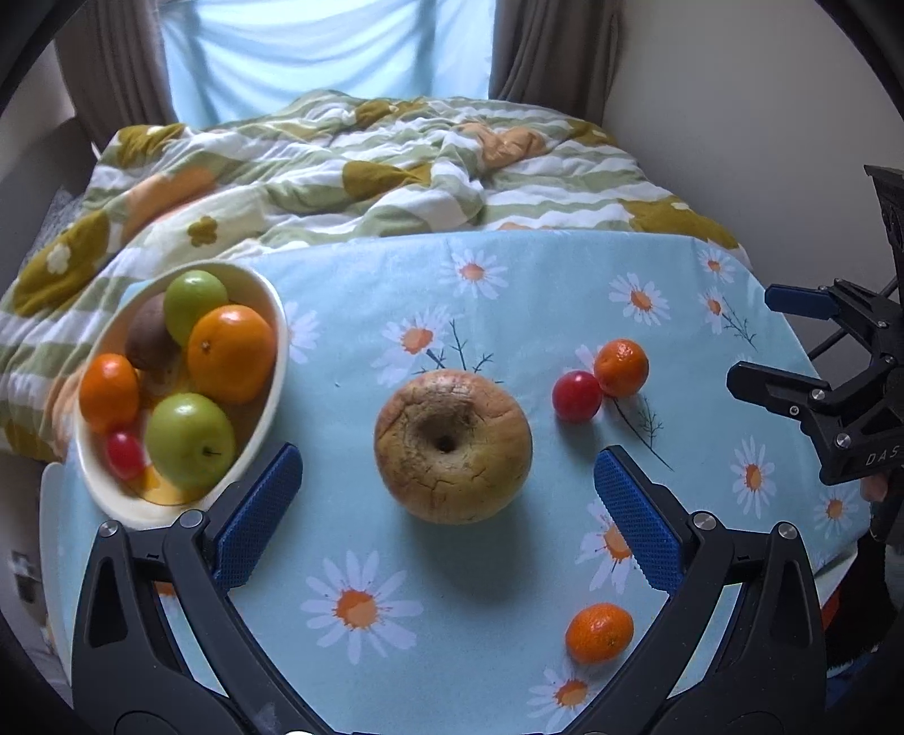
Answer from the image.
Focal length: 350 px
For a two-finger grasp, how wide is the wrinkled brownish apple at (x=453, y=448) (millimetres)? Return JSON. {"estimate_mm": 67}
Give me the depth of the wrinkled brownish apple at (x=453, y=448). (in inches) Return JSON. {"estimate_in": 5}
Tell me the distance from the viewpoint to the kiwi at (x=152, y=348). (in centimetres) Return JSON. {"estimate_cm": 18}
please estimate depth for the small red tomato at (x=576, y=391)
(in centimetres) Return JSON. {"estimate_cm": 19}
